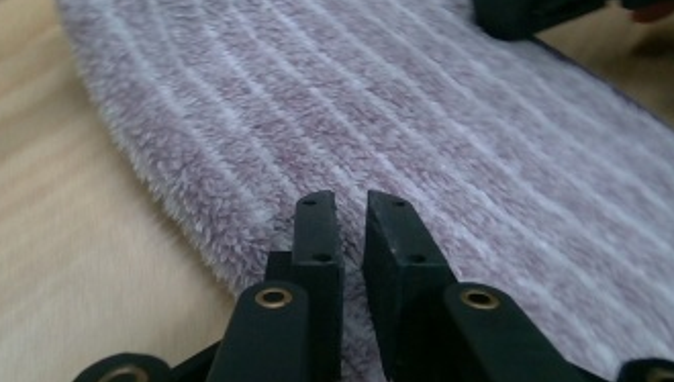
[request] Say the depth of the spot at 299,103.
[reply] 13.3 cm
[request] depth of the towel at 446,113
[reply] 14.5 cm
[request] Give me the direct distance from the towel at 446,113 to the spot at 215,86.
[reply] 7.2 cm
